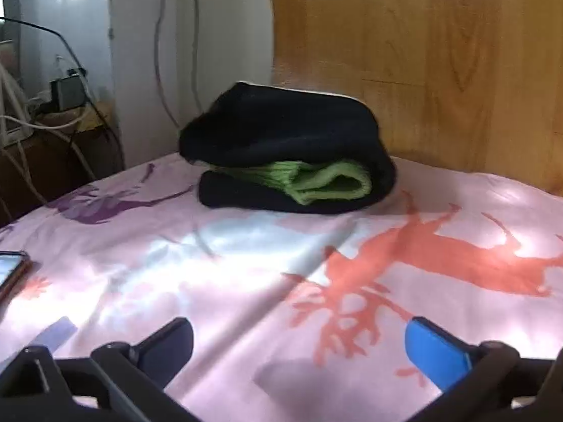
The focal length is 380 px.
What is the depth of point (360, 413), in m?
0.144
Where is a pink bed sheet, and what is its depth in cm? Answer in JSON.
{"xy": [299, 308], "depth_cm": 20.3}
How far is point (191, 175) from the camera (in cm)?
38.1
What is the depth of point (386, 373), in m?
0.163
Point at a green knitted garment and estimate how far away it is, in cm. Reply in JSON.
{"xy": [341, 180], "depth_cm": 29.8}
